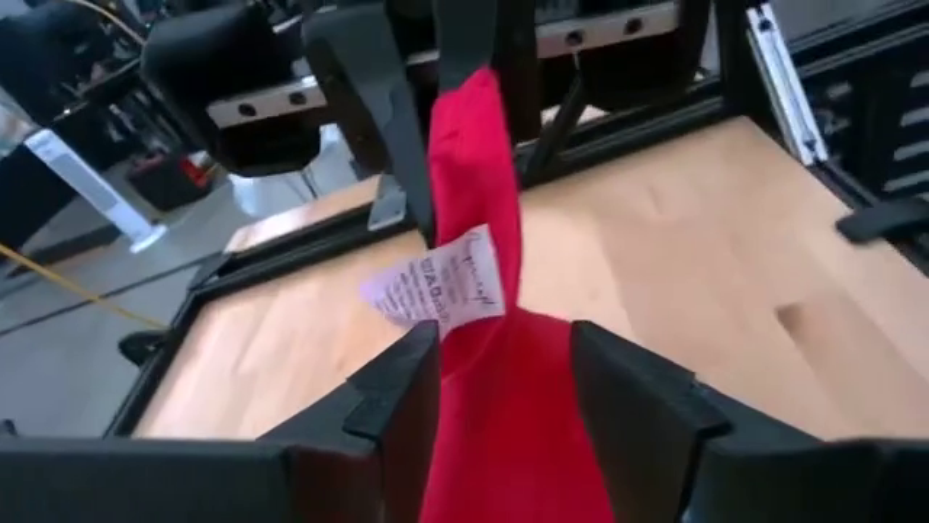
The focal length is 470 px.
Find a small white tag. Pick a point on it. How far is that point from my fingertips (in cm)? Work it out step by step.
Where the fingertips would meet: pixel (512, 348), depth ≈ 11.0 cm
Small white tag: pixel (443, 288), depth ≈ 11.6 cm
Forward = object depth − fingertip depth = 11.6 − 11.0 = 0.6 cm
Right of the fingertips ≈ -1.6 cm
Down from the fingertips ≈ -1.4 cm
Total distance = √(forward² + right² + down²) = √(0.6² + (-1.6)² + (-1.4)²) = 2.2 cm
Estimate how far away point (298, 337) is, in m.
0.536
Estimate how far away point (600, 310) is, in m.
0.399
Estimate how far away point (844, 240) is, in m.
0.356
